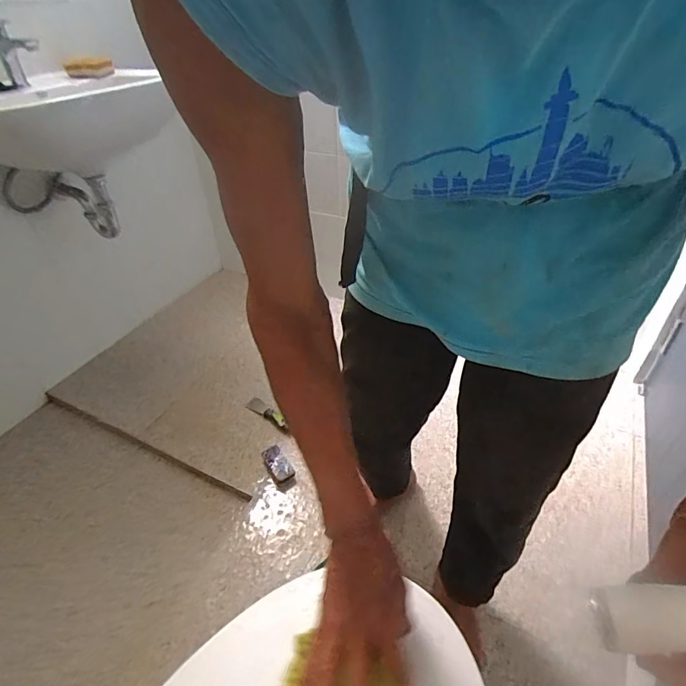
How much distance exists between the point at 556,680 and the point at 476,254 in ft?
2.633

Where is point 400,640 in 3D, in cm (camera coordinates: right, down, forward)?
(5.3, 27.7, 40.3)

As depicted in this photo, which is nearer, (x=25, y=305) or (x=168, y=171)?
(x=25, y=305)

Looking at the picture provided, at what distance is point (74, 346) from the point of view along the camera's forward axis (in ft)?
4.808

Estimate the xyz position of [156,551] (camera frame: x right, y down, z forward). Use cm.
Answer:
(-43.1, 48.2, 100.2)

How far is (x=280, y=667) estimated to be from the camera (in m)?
0.442

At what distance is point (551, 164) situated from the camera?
263 mm

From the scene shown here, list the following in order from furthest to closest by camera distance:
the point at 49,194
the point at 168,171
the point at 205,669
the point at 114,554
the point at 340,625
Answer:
1. the point at 168,171
2. the point at 49,194
3. the point at 114,554
4. the point at 205,669
5. the point at 340,625

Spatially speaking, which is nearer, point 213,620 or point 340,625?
point 340,625

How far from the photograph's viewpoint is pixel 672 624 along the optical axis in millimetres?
221

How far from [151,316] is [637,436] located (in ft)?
5.373

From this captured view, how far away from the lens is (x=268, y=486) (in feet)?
3.533

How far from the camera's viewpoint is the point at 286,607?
0.479m

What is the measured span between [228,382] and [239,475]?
0.343 metres

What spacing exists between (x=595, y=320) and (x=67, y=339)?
155.3 centimetres

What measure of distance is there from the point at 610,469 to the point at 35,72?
1701 mm

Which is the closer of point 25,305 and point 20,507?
point 20,507

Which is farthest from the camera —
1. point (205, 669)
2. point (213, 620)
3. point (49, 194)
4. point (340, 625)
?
point (49, 194)

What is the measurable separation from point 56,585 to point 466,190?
116.3 centimetres

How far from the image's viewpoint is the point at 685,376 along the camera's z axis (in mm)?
965

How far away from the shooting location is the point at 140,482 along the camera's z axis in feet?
3.779

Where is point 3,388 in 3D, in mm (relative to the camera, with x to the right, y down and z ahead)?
(-931, 124, 1187)

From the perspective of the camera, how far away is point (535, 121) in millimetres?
223
